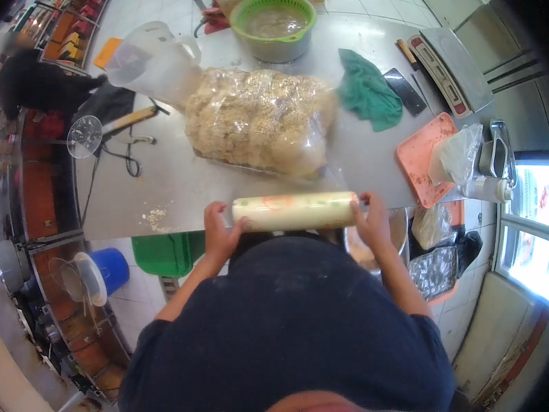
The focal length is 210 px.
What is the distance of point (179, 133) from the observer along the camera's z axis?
58.5 centimetres

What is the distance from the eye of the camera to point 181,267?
0.917 metres

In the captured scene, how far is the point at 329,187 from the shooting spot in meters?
0.543

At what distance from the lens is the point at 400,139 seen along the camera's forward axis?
522 mm

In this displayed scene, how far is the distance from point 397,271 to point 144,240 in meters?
1.080

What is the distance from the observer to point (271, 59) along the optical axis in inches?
21.56

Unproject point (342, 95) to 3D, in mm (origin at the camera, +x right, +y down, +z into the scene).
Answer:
(196, -308, 513)

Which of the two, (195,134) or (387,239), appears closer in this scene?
(387,239)

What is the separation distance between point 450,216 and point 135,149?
144.0 cm

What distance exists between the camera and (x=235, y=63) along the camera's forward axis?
53.9cm

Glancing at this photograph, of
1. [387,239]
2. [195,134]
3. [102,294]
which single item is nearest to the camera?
[387,239]

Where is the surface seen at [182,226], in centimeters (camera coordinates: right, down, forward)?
(-29.0, 6.3, 61.8)

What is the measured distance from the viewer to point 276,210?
501 mm

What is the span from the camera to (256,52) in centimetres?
54.0

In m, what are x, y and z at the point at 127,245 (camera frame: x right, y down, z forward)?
(-1.187, 0.307, 1.389)

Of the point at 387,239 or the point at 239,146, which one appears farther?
the point at 239,146

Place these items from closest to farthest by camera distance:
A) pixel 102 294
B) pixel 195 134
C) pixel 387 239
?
pixel 387 239 < pixel 195 134 < pixel 102 294

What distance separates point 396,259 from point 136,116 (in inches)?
35.40

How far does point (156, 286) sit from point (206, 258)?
5.274 feet

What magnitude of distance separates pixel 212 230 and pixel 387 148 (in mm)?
521

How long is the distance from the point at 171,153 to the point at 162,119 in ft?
0.448

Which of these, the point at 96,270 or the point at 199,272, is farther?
the point at 96,270

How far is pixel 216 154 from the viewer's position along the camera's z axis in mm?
541
